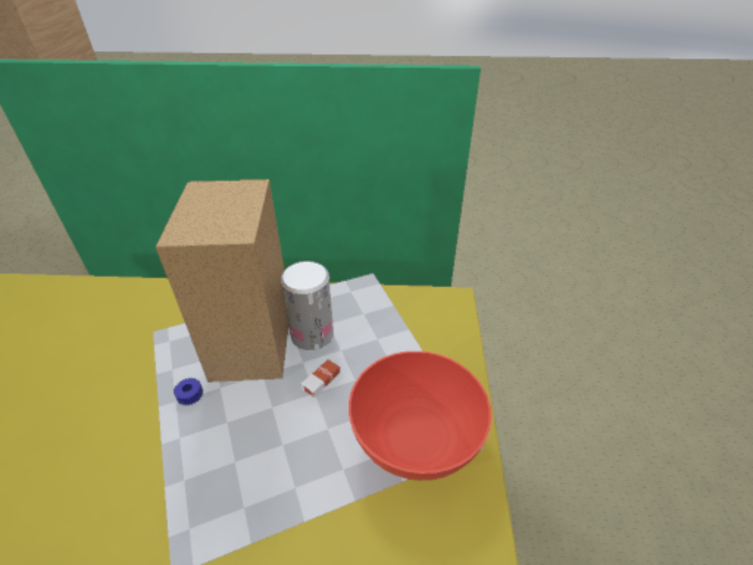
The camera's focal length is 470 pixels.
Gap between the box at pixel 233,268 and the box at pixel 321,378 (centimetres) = 3.4
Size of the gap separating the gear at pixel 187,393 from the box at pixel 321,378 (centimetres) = 13.4
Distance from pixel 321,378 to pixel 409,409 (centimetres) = 12.7
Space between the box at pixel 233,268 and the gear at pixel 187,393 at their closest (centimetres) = 1.0
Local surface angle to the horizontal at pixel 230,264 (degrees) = 90
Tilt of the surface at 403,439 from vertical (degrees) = 90
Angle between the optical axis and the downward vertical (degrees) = 49
